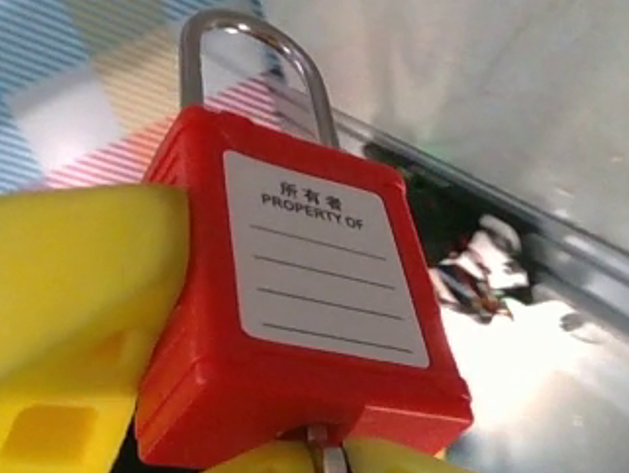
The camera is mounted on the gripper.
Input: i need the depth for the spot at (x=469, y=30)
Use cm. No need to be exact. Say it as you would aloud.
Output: forty-four centimetres
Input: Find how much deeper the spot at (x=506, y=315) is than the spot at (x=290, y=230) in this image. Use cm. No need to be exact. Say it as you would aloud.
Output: forty-eight centimetres
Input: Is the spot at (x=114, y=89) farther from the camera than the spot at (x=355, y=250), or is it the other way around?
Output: the spot at (x=114, y=89)
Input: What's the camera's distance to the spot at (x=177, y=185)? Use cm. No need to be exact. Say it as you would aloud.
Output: ten centimetres
